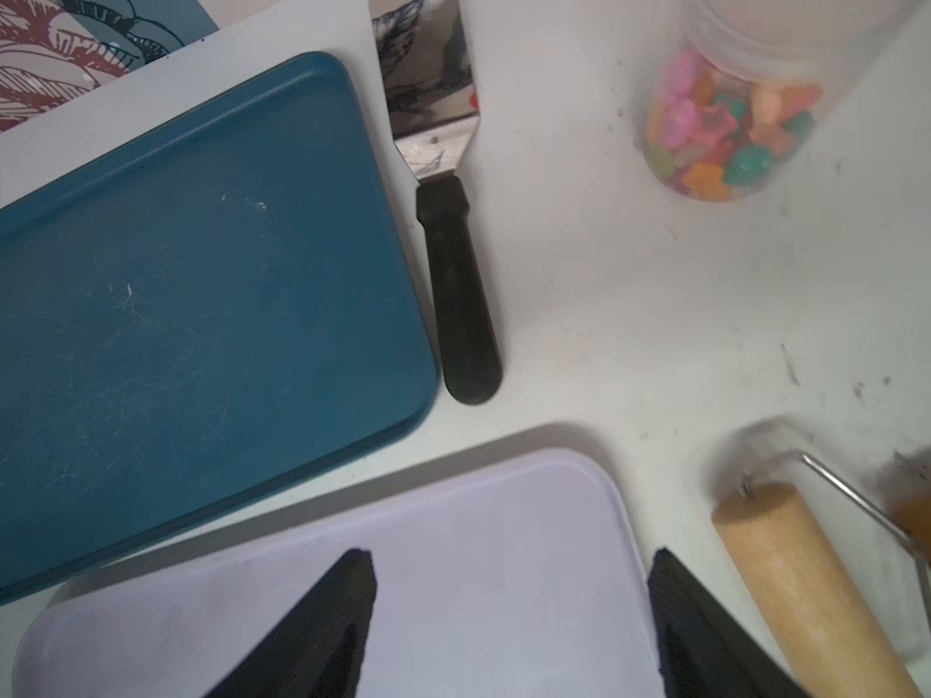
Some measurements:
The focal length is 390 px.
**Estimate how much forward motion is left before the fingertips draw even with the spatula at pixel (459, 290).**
about 15.1 centimetres

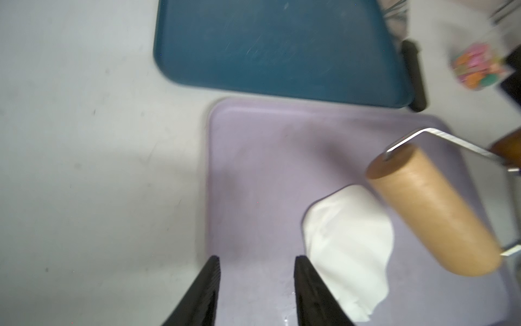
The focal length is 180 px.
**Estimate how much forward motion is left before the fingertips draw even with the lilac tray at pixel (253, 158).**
about 12.1 centimetres

